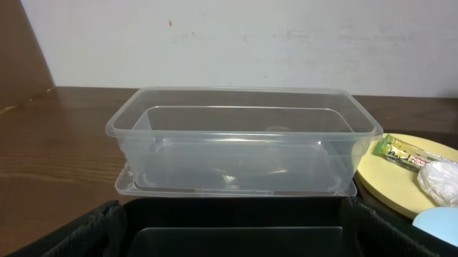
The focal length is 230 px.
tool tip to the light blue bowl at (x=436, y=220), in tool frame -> right 205mm, down 111mm, forward 95mm
